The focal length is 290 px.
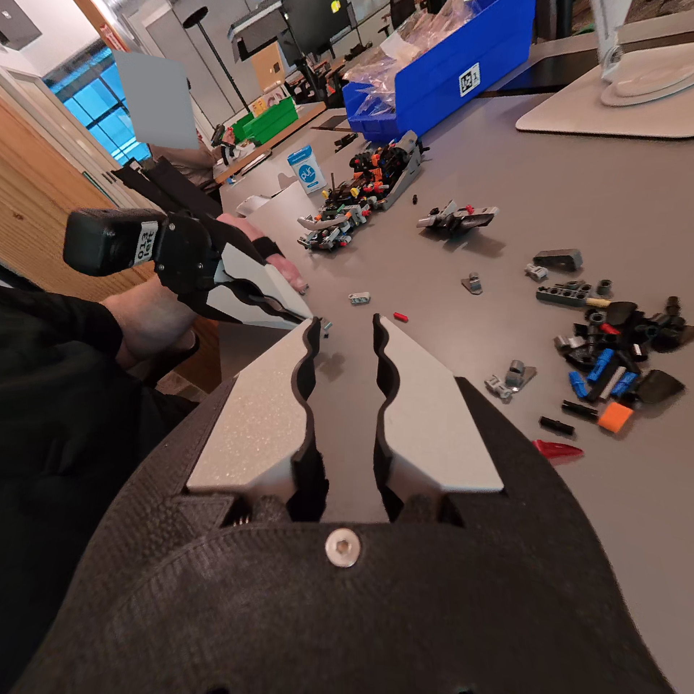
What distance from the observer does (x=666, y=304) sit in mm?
179

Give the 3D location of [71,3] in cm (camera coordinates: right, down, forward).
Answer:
(-372.7, -465.1, 393.7)

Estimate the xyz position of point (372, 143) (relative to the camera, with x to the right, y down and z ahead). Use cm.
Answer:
(5.6, -44.3, 63.4)

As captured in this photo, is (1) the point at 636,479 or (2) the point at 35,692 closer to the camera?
(2) the point at 35,692

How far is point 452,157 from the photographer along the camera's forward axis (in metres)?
0.423

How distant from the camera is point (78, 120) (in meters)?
4.778

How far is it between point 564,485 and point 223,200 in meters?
1.617

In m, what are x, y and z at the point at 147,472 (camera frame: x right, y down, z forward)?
(-0.045, 0.028, 0.065)

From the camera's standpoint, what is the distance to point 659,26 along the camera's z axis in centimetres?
39.0

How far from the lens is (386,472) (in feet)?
0.243

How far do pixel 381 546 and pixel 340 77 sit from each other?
5.056 metres

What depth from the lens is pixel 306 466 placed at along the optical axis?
0.241ft

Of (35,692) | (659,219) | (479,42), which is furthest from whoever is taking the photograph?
(479,42)

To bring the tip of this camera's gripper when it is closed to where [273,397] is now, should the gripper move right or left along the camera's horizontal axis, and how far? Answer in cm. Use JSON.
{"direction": "left", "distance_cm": 2.2}

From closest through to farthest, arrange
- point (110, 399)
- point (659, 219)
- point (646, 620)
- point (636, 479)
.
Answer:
point (646, 620)
point (636, 479)
point (659, 219)
point (110, 399)

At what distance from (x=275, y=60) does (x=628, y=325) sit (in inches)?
95.94

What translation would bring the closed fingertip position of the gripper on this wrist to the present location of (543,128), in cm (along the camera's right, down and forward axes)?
(23.9, -25.3, 20.4)

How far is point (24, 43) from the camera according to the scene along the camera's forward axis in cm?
388.4

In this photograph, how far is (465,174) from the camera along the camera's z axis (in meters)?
0.380

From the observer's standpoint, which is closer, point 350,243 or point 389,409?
point 389,409

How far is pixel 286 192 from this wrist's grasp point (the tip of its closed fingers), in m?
0.662

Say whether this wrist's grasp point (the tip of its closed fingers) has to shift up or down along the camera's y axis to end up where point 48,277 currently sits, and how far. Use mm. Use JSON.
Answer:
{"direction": "up", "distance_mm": 121}

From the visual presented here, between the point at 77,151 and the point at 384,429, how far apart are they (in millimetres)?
5820

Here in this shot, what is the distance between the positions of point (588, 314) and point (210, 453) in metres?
0.232

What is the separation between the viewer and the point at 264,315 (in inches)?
10.64

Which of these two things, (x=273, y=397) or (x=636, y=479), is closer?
(x=273, y=397)

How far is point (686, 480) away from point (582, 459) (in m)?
0.037
